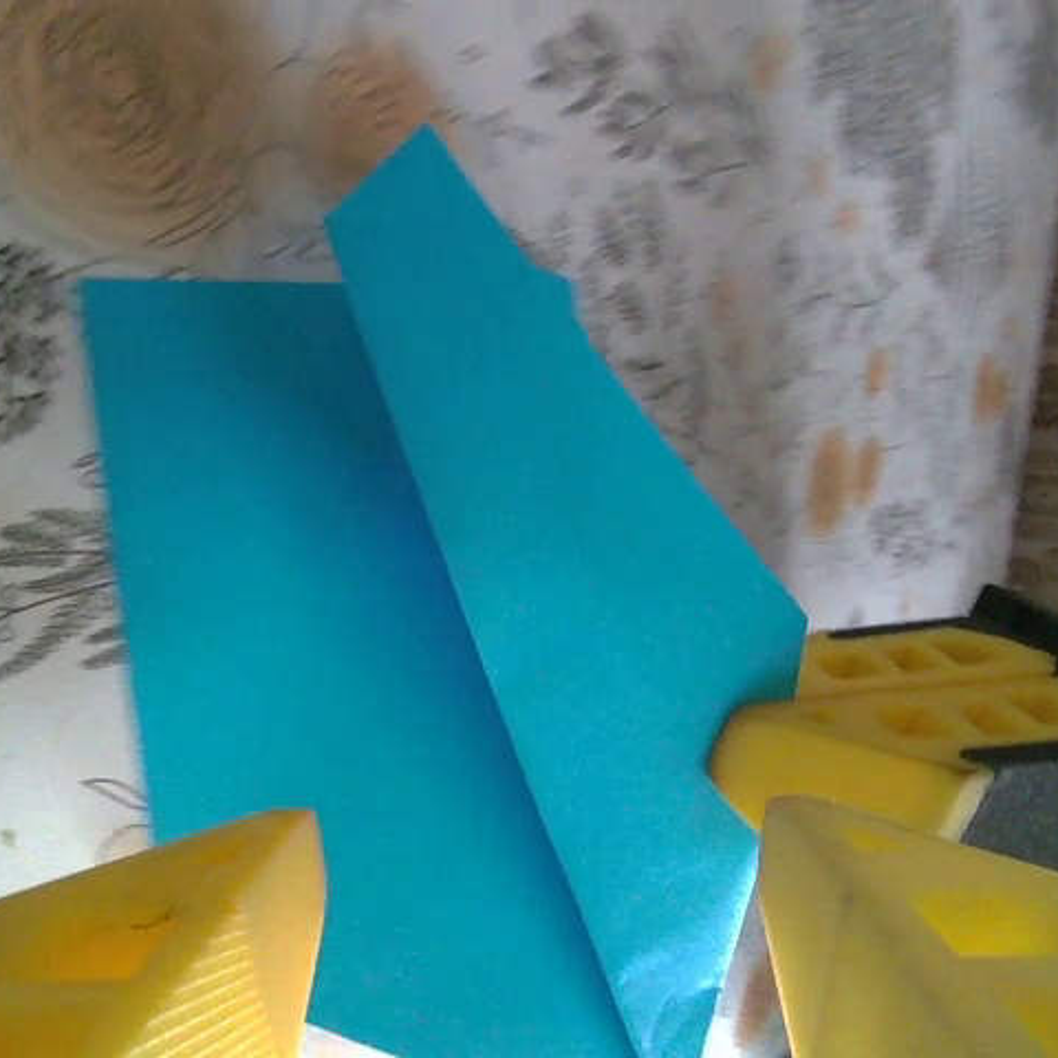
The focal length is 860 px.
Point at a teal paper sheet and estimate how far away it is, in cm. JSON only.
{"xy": [534, 715], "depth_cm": 13.5}
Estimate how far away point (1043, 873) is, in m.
0.071
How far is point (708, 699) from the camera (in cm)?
14.2
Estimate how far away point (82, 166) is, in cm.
10.6
